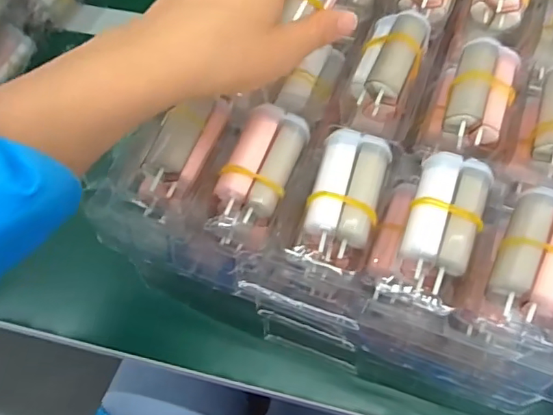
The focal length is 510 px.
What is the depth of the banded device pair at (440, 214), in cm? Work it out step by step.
Endpoints: (470, 158), (435, 294)
Physical size ≈ 7.3 cm
Size in the image = √((470 − 435)² + (294 − 158)²) = 140 px
Distance from the camera = focal length × physical size / size in the image = 510 × 7.3 / 140 = 26.6 cm
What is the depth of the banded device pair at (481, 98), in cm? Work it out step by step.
Endpoints: (495, 39), (459, 145)
Physical size ≈ 6.6 cm
Size in the image = √((495 − 459)² + (145 − 39)²) = 112 px
Distance from the camera = focal length × physical size / size in the image = 510 × 6.6 / 112 = 30.1 cm
